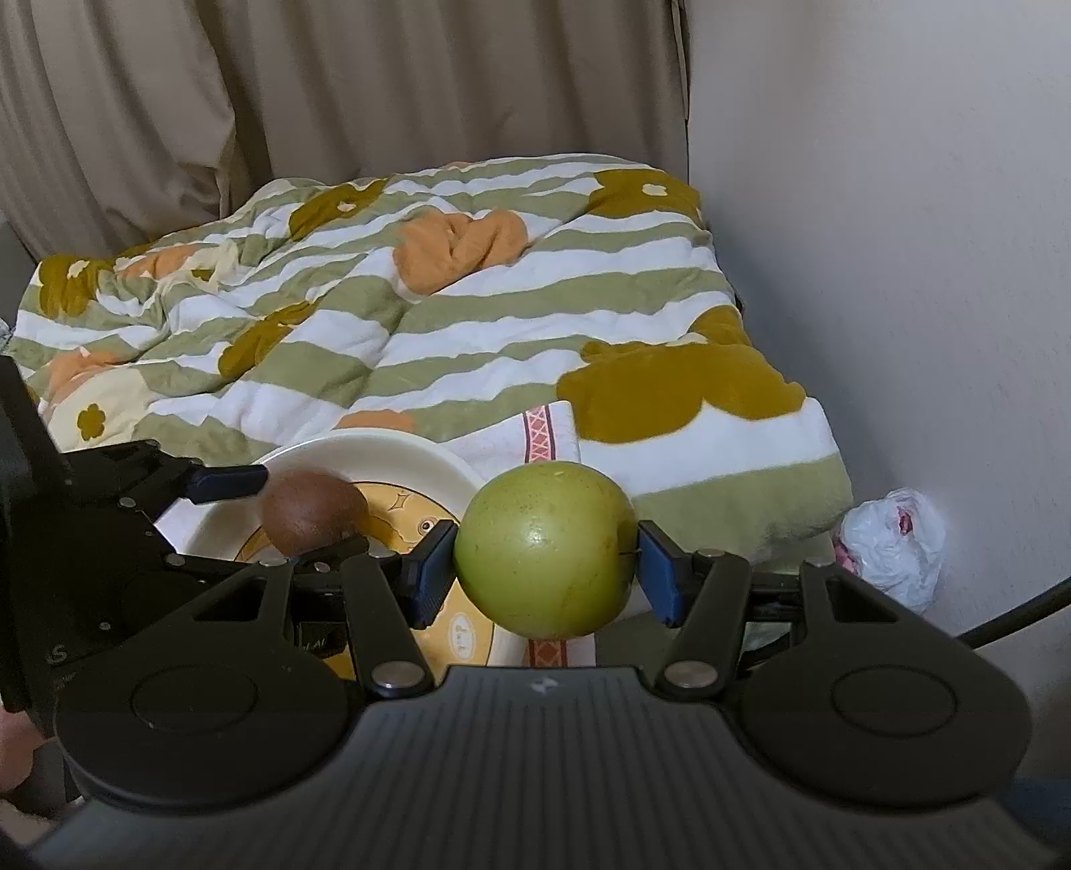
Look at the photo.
Measured across, the green apple @ column 544, row 548 comes to 0.05 m.
Of the green apple @ column 544, row 548 and the soft striped blanket @ column 436, row 303, the one nearer the lens is the green apple.
